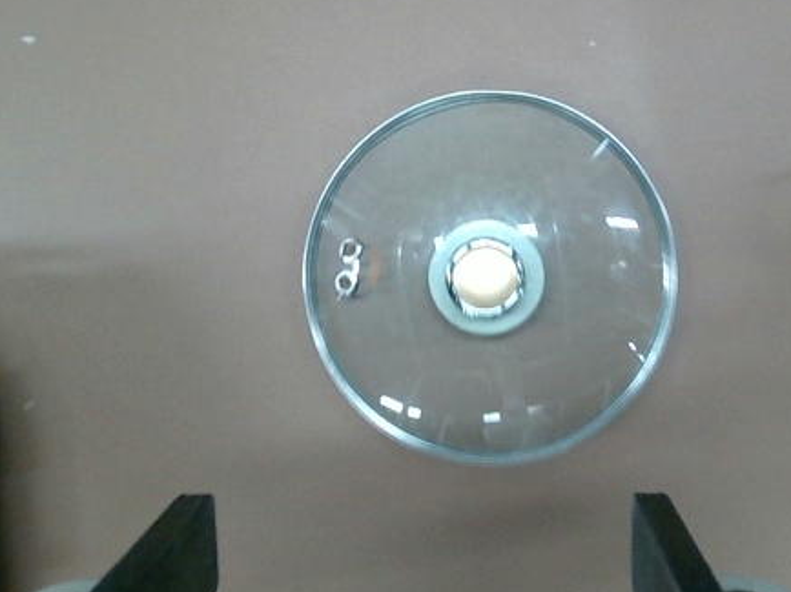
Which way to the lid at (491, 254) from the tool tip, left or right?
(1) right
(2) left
1
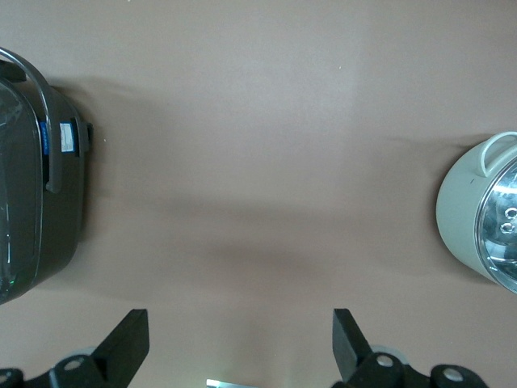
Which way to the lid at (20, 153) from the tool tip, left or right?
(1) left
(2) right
1
